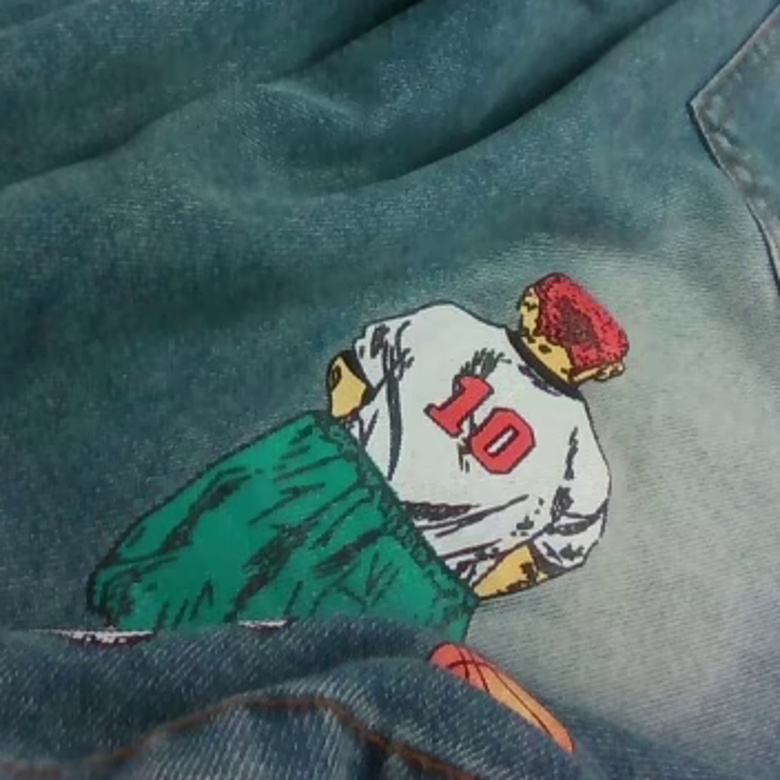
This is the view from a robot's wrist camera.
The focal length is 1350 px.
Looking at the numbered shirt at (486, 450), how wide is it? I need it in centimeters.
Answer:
6
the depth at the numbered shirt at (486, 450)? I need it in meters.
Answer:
0.26
